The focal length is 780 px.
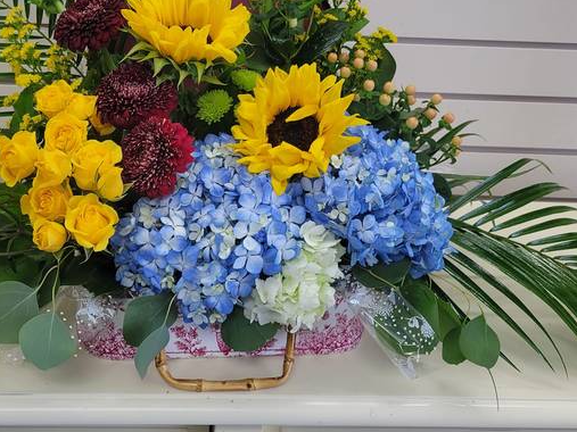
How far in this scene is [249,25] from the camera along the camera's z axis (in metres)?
0.80

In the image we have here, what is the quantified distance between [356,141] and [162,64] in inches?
7.5

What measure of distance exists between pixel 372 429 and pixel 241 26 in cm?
45

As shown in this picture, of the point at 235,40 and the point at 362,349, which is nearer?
the point at 235,40

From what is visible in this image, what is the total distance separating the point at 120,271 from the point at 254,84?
8.7 inches

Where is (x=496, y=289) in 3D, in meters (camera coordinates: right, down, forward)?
(0.26, 0.09, 1.00)

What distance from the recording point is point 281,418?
82cm

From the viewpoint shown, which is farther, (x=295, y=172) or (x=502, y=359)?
(x=502, y=359)

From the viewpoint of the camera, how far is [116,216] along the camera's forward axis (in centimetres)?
67

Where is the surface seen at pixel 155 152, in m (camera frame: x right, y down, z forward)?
(-0.12, -0.06, 0.68)

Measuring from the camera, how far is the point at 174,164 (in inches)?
26.8

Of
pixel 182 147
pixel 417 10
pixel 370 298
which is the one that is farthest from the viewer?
pixel 417 10

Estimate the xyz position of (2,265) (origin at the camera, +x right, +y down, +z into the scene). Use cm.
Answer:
(-28, 5, 76)

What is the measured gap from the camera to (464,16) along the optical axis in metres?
1.25

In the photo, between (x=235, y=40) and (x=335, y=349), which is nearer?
(x=235, y=40)

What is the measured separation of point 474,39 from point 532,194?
366mm

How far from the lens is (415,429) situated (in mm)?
875

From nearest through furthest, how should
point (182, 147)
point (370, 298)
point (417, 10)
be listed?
point (182, 147), point (370, 298), point (417, 10)

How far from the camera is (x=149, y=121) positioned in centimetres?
69

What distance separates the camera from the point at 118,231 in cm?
72

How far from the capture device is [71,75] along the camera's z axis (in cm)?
87

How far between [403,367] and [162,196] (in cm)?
34

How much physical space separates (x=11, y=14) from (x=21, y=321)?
0.38 meters
